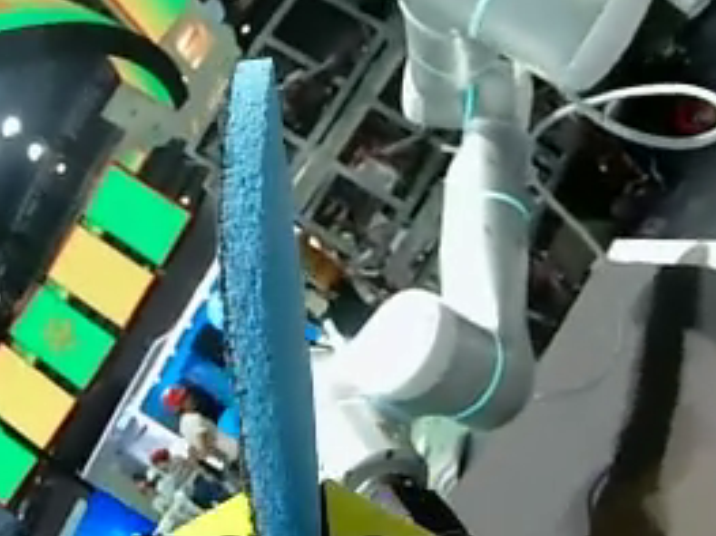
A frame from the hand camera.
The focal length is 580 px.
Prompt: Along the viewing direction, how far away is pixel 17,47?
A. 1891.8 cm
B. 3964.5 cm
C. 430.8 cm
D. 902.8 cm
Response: C

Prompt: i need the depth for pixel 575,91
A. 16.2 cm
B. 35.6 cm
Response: B

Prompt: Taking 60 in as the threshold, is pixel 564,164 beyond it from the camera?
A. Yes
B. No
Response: A

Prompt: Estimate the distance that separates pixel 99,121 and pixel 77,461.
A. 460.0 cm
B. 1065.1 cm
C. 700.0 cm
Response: A

